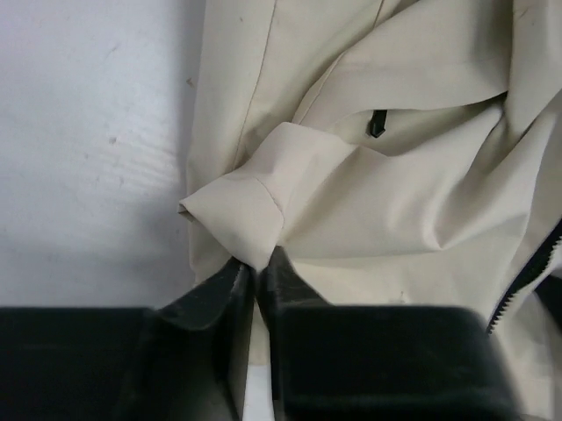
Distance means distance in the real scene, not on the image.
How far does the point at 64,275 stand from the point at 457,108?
21.2 centimetres

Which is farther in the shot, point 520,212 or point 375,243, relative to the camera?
point 520,212

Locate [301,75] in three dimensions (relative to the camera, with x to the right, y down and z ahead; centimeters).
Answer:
(1.2, -6.3, 15.8)

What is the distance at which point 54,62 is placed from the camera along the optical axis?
12.8 centimetres

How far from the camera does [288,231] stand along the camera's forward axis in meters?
0.16

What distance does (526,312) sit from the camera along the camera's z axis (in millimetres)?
263

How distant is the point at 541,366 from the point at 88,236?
33.6cm

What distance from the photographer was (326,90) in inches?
6.23

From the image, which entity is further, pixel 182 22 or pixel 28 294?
pixel 182 22

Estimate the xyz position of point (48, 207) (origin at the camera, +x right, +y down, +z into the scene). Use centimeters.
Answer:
(-8.6, -0.2, 13.0)

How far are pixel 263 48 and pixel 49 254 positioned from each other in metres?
0.12

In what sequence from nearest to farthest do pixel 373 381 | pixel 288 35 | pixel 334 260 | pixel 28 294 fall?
1. pixel 373 381
2. pixel 28 294
3. pixel 288 35
4. pixel 334 260

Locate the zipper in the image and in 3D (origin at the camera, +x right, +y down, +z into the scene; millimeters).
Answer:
(524, 282), at (172, 48, 235)

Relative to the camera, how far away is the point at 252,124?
0.15 metres

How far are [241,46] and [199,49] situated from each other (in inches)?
1.14

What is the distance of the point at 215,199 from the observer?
12.7cm

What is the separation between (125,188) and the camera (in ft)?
0.47

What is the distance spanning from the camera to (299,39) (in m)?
0.15
